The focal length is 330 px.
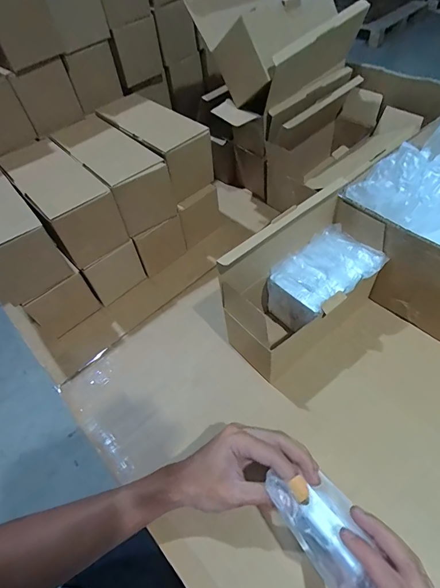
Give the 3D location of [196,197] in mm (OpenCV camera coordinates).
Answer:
(-41, -171, 593)

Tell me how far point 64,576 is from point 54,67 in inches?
27.59

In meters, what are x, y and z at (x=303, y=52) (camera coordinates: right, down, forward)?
(0.128, -0.370, 0.514)

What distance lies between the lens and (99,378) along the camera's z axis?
0.497m

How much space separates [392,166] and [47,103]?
636 millimetres

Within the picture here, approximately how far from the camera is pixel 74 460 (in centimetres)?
115.5

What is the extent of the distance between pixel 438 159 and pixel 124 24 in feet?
1.926

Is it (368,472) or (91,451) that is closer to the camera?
(368,472)

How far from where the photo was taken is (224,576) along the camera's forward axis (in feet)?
1.147

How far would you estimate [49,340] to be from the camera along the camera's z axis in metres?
0.540

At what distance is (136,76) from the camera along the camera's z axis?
2.216ft

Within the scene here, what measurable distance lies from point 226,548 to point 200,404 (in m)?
0.165

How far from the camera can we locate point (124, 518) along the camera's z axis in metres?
0.343

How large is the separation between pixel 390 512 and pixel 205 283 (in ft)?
1.323

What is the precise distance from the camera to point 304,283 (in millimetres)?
445

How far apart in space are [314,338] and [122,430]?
30.3 centimetres

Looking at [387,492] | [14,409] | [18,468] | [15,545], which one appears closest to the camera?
[15,545]

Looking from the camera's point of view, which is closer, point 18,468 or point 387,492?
point 387,492

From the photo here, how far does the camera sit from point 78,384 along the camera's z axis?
0.490 m

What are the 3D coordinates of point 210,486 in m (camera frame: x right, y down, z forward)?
(-0.009, 0.189, 0.330)

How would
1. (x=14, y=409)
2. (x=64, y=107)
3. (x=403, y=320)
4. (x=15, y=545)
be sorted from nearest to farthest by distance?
(x=15, y=545) → (x=403, y=320) → (x=64, y=107) → (x=14, y=409)

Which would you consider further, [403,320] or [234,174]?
[234,174]

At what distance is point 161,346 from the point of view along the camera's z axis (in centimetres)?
52.3
